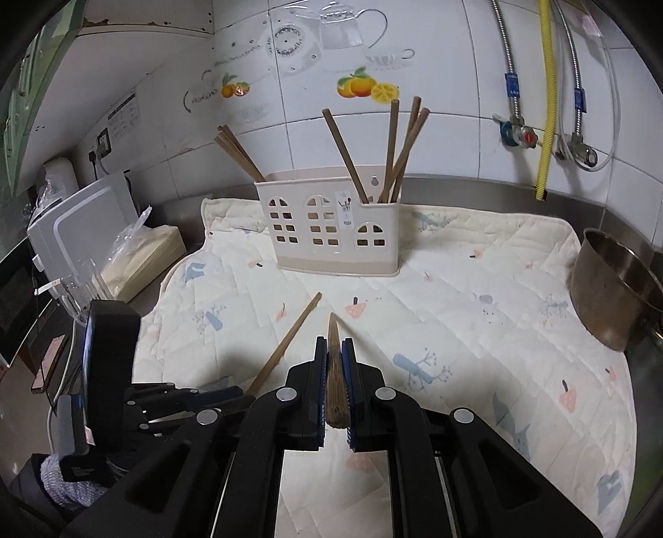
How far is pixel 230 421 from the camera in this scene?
6.5 cm

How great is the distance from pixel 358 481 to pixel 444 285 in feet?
0.856

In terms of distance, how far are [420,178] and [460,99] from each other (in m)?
0.159

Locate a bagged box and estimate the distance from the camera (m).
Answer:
[137,257], 0.430 m

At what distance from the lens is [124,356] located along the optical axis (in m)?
0.097

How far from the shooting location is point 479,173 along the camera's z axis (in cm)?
35.1

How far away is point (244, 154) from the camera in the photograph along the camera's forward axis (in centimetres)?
29.9

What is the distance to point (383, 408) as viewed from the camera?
70 millimetres

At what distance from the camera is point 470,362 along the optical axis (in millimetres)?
217

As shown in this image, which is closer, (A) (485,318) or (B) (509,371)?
(B) (509,371)

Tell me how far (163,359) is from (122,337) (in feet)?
0.694

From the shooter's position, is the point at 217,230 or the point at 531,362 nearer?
the point at 531,362

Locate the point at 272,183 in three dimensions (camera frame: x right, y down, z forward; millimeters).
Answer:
(-76, -129, 312)

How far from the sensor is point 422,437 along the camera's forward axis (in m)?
0.055

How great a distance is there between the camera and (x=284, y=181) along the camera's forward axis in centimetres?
30.4

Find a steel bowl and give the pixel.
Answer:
[609,285]

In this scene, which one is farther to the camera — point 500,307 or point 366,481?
point 500,307

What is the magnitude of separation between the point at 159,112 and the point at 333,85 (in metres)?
0.423

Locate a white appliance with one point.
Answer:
(78, 231)

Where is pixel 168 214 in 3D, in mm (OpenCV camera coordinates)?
(-417, -172, 542)
